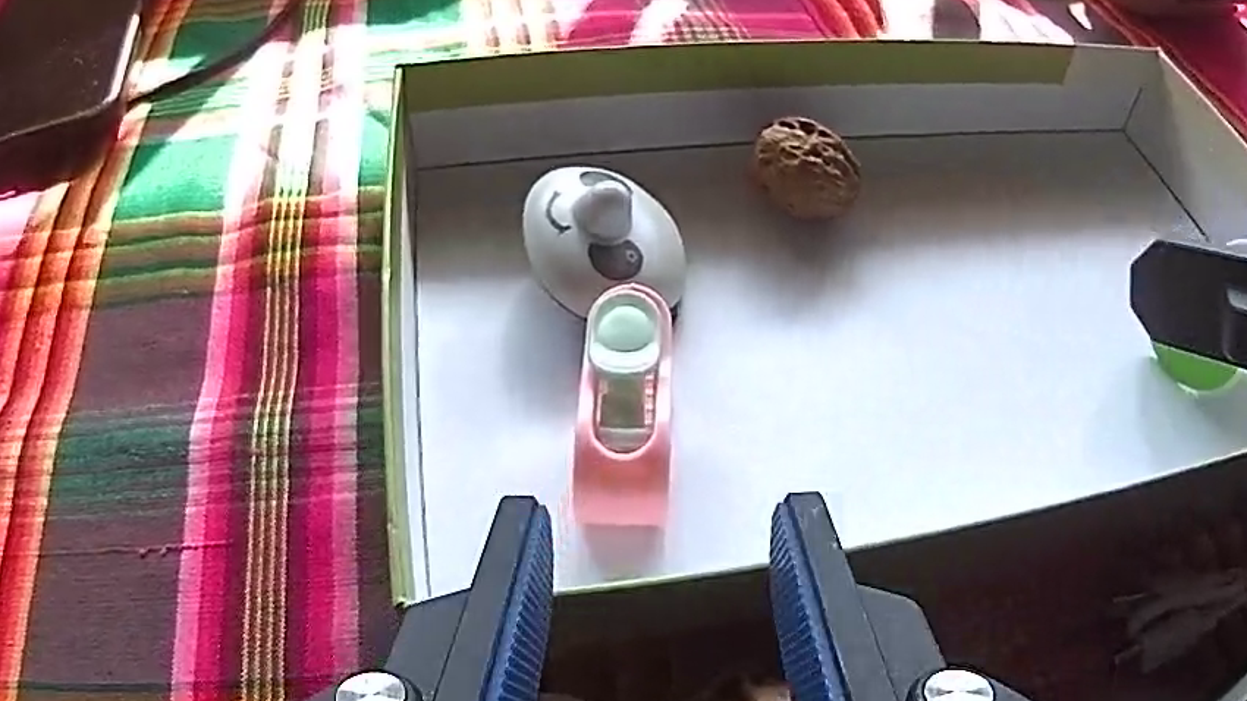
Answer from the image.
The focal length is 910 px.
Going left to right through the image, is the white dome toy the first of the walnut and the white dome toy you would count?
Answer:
yes
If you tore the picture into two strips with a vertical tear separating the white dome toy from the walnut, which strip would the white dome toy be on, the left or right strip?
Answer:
left
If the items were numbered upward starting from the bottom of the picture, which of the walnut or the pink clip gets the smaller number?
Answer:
the pink clip
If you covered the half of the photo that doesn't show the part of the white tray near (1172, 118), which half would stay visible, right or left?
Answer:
right
